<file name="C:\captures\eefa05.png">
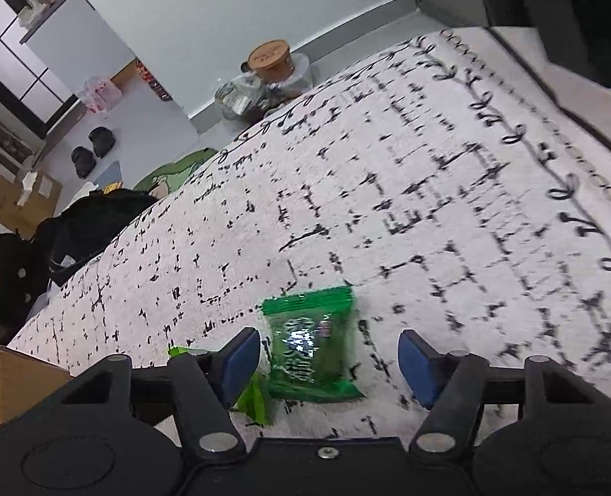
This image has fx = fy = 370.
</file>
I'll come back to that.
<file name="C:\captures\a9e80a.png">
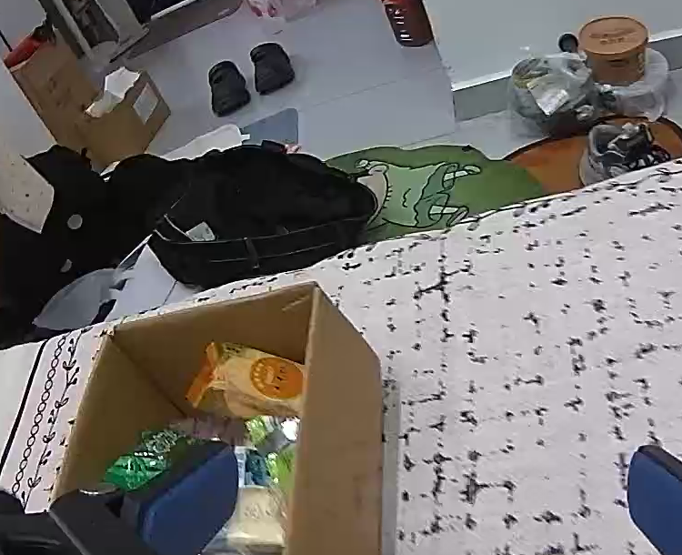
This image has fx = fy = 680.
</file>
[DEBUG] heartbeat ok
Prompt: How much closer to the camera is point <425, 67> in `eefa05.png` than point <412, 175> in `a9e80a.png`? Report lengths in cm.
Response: 113

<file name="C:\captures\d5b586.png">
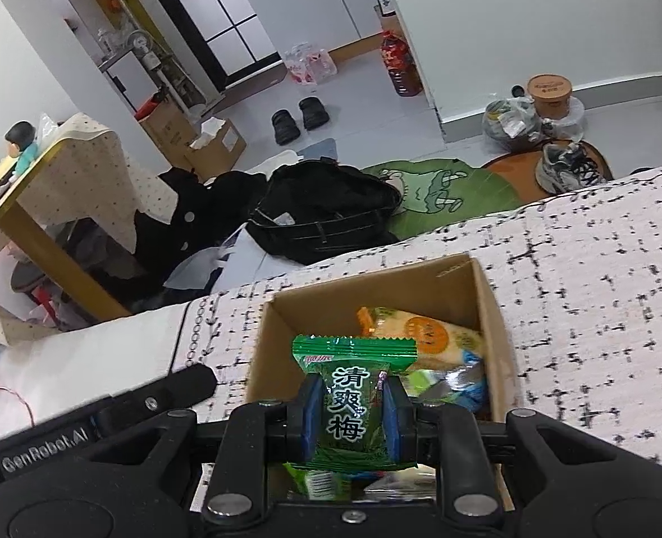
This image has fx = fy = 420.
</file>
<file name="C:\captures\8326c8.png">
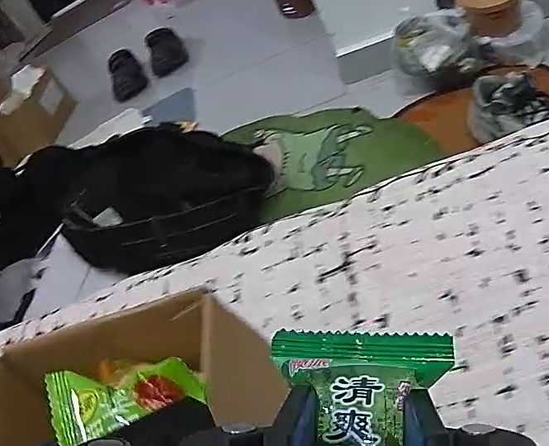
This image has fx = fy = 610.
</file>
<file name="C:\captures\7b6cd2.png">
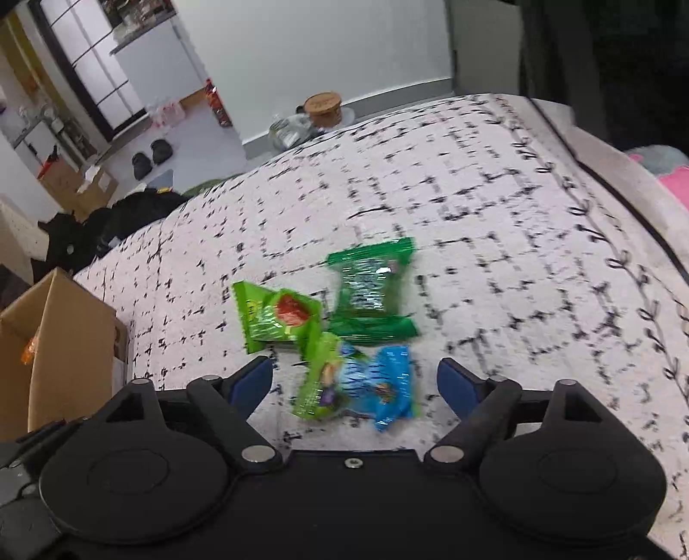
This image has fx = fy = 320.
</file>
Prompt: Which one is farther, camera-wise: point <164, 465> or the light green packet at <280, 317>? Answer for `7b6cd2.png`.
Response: light green packet at <280, 317>

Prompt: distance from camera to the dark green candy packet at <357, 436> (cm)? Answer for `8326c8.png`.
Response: 13

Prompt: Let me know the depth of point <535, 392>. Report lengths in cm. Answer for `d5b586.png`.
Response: 26

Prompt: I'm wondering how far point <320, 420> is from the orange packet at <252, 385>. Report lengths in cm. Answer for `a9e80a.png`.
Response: 7

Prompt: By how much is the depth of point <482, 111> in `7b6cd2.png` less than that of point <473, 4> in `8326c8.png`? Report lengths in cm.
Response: 84

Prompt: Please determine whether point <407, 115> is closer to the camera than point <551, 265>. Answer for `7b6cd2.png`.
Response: No

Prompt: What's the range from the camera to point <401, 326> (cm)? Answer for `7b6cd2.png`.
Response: 16

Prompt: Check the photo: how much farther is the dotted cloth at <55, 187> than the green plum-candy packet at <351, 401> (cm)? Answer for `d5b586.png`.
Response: 87

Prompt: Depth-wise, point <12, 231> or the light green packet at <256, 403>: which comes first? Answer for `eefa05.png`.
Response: light green packet at <256, 403>

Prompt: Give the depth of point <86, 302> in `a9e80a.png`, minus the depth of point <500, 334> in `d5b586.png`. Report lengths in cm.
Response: 110

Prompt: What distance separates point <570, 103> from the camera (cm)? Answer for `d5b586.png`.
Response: 103

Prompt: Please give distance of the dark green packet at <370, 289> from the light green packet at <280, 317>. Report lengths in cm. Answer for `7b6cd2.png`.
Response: 5

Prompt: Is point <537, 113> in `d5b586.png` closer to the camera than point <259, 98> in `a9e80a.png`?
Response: Yes

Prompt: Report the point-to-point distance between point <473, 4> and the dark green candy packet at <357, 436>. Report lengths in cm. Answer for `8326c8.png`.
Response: 114

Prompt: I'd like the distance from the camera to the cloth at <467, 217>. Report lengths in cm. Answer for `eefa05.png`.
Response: 18

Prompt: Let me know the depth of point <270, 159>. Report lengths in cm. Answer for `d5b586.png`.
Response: 170

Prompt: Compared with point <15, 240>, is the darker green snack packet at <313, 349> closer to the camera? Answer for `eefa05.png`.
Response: Yes

